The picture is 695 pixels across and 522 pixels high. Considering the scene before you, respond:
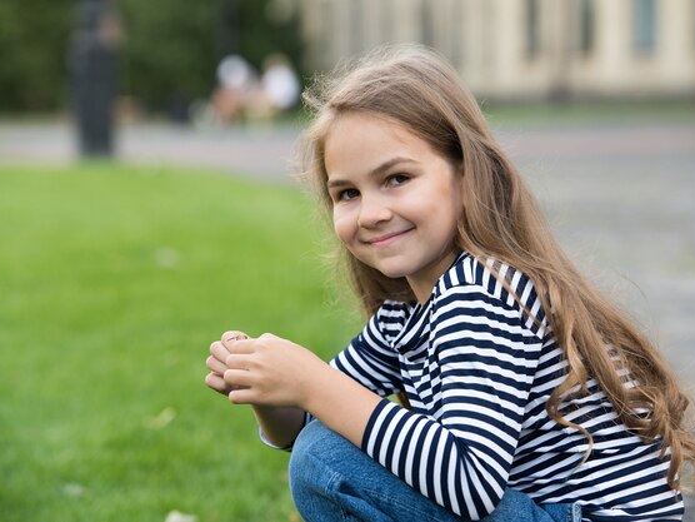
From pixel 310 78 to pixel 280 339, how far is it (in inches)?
39.2

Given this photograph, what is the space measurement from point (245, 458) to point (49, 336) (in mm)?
1831

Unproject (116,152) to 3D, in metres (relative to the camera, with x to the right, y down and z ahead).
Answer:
(-2.96, -1.39, 15.15)

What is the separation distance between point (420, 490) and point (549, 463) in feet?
0.94

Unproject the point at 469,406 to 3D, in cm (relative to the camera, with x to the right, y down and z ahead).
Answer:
(20, 24, 193)

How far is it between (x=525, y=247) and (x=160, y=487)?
1.49m

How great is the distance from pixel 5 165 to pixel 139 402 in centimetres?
927

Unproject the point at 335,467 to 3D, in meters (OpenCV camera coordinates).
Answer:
(-0.02, 0.36, 2.08)

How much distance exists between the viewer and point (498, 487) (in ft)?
6.37

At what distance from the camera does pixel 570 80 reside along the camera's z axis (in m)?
32.9

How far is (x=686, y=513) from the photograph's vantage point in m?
2.92

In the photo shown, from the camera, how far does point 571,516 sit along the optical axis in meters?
2.10

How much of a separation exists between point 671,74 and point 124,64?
18680 mm

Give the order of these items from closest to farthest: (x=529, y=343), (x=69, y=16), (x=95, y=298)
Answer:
(x=529, y=343)
(x=95, y=298)
(x=69, y=16)

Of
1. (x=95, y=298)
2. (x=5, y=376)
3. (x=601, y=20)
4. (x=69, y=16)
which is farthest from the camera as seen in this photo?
(x=69, y=16)

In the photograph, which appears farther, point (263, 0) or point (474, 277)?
point (263, 0)

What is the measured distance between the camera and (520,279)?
206 cm

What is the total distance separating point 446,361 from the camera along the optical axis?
1.97 metres

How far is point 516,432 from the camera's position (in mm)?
1965

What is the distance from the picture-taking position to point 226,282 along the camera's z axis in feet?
19.0

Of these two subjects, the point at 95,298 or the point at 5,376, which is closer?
the point at 5,376

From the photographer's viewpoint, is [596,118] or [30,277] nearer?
[30,277]

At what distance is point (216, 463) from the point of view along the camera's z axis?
3.43m
